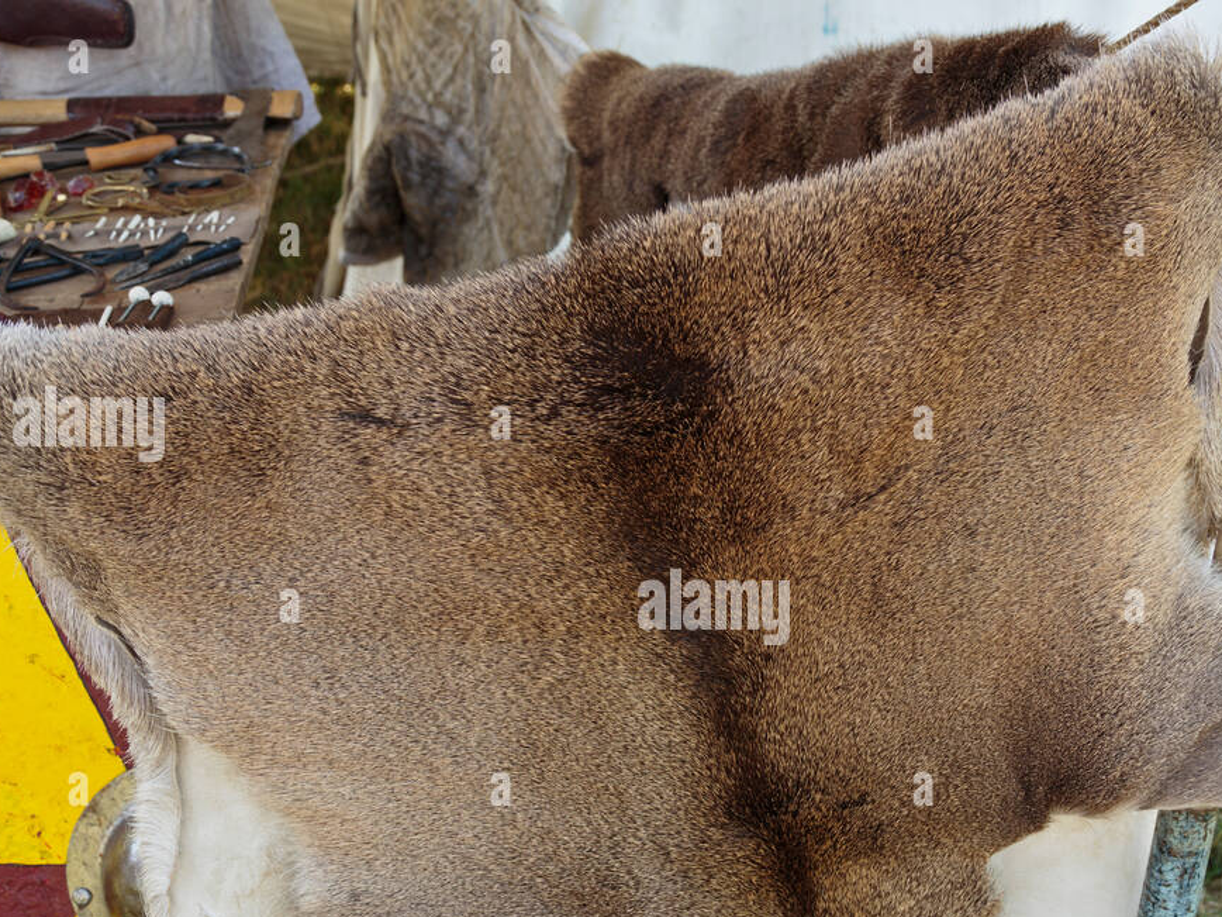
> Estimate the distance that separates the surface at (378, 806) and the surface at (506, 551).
0.7 feet
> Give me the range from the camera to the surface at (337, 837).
4.3 feet
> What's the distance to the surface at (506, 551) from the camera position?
4.1 feet
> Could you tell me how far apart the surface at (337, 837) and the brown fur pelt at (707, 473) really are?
1.2 feet
